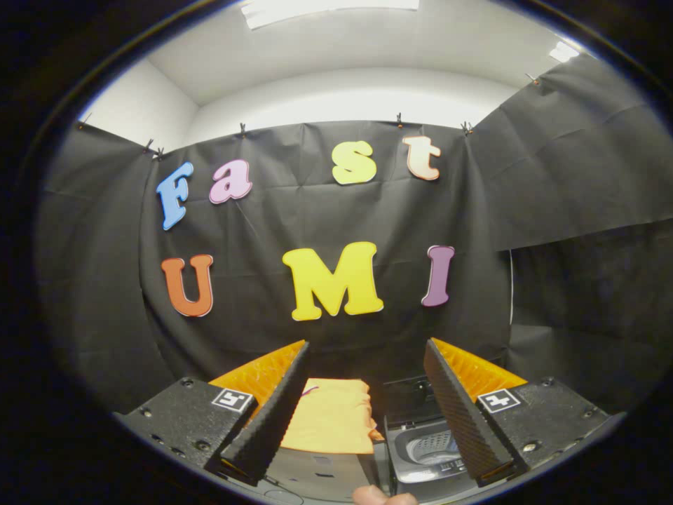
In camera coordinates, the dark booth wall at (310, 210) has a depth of 0.930 m.
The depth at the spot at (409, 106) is 0.990 m.
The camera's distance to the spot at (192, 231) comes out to 0.917 m.
